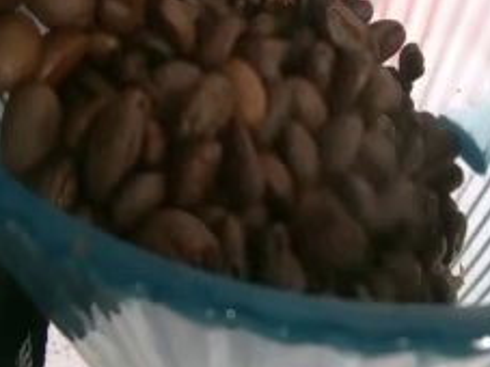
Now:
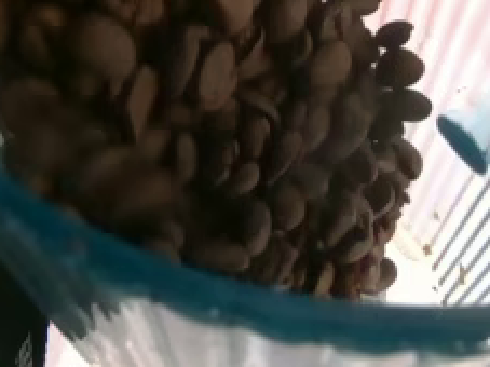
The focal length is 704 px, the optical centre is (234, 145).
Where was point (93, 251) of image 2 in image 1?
on the gripper
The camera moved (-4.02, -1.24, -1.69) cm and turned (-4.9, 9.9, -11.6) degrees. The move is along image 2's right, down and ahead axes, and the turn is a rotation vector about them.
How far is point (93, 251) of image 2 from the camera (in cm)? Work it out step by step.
In image 1: it moves with the camera, so can't triangulate
Depth ≈ 5.2 cm
